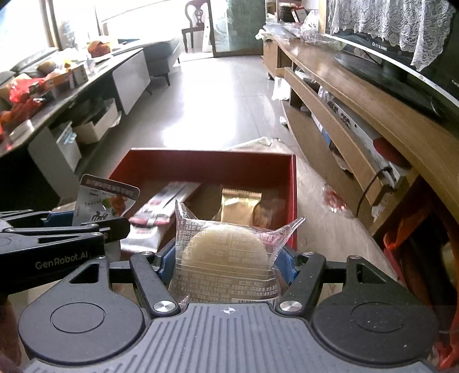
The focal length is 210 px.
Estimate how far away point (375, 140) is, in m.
0.34
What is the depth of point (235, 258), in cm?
10.8
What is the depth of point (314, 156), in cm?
63.6
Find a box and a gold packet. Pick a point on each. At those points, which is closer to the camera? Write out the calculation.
Box: at (88, 132), depth ≈ 74.6 cm
Gold packet: at (238, 203), depth ≈ 26.5 cm
Depths: 26.5 < 74.6
Answer: gold packet
